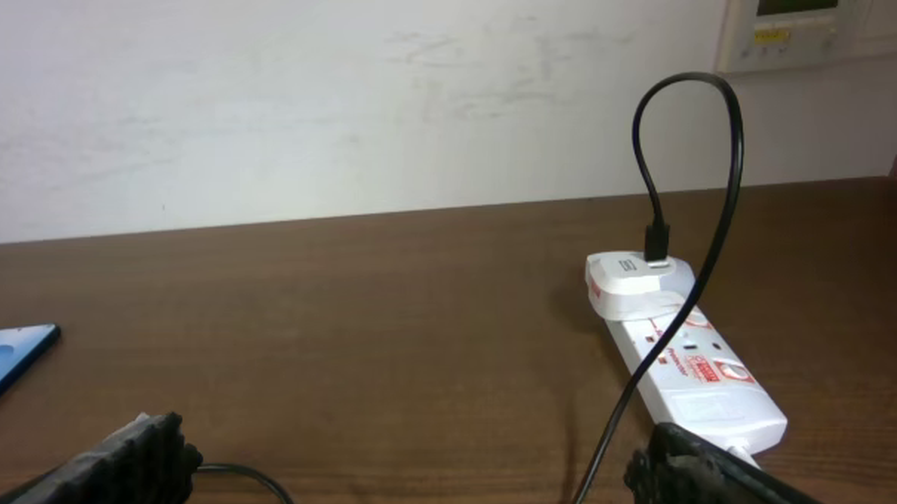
Q: Approach-axis distance from fingertips to the white adapter @ (x=704, y=393), please.
[a] 155 millimetres
[b] 79 millimetres
A: a
Q: distance left right from fingers to the white adapter @ (x=704, y=393)?
[a] 168 millimetres right
[b] 168 millimetres left
A: a
